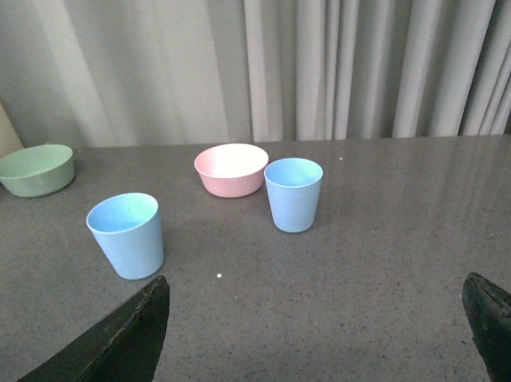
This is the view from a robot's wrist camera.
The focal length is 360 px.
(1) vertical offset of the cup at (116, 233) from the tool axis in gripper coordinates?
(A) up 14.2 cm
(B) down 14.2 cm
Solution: (B) down 14.2 cm
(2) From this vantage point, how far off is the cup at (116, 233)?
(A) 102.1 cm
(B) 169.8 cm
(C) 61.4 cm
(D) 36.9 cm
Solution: (D) 36.9 cm
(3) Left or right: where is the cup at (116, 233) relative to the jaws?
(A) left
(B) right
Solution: (A) left
